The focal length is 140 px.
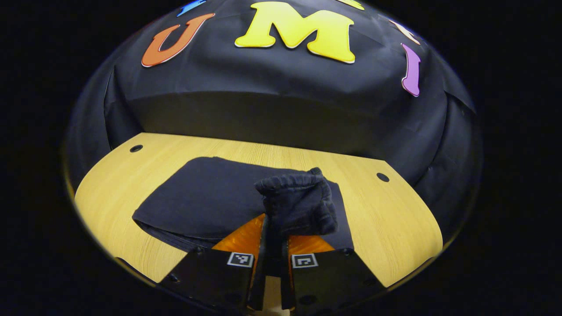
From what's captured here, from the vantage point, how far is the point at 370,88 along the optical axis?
1.096ft

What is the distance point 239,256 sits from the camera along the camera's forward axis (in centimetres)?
6.4

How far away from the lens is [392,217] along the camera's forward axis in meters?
0.230

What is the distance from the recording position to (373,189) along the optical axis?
33.0 cm

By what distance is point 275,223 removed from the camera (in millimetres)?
117

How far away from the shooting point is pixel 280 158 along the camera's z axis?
1.345ft

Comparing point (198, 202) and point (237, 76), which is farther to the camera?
point (237, 76)

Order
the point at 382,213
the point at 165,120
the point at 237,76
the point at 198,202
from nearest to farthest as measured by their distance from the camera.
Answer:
the point at 198,202 → the point at 382,213 → the point at 237,76 → the point at 165,120

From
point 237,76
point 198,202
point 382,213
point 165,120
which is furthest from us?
point 165,120

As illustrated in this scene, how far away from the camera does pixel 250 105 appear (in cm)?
37.3

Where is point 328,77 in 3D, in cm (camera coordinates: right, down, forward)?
(13.9, -27.5, 32.3)

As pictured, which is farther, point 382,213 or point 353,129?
point 353,129

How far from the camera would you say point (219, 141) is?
43.3cm

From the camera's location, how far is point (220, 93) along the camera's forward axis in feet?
1.103

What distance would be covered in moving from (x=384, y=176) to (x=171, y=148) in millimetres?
735

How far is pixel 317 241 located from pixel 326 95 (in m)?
0.407

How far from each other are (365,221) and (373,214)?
0.134 feet

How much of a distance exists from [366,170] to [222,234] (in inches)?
18.58

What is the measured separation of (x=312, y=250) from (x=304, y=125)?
401 mm

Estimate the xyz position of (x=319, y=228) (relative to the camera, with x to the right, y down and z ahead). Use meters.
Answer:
(0.034, 0.065, 0.104)

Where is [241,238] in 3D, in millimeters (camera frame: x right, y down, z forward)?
(-32, 72, 95)

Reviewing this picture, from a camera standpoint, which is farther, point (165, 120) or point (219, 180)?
point (165, 120)

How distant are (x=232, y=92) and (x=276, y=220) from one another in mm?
384
